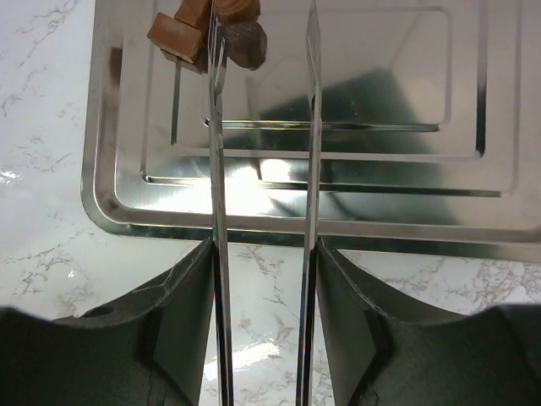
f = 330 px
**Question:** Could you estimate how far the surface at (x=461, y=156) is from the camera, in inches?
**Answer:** Roughly 8.8 inches from the viewpoint.

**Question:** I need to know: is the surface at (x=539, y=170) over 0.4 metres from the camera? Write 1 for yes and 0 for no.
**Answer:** 0

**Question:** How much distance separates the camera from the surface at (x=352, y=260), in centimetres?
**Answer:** Looks like 23.0 centimetres.

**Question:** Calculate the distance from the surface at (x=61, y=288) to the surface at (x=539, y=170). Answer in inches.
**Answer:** I'd say 14.0 inches.

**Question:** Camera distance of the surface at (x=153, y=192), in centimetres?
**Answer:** 24.9 centimetres or so.

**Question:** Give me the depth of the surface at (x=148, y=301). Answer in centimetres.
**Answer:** Looks like 8.3 centimetres.

